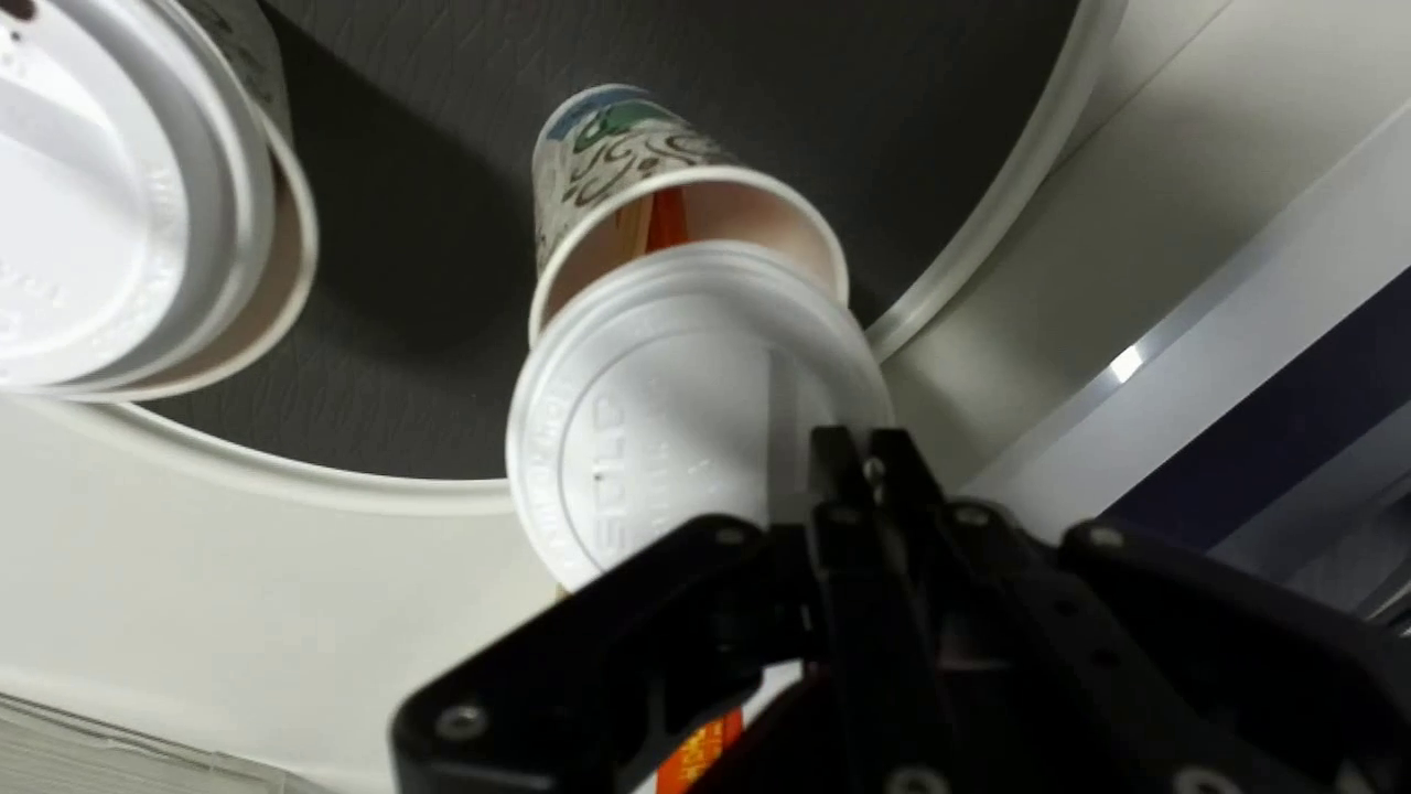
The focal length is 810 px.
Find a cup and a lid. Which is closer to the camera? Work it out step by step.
Cup: at (620, 150), depth ~ 21.7 cm
Lid: at (702, 356), depth ~ 17.1 cm
Depths: 17.1 < 21.7
Closer: lid
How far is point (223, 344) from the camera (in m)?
0.177
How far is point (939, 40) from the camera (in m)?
0.309
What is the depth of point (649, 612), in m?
0.102
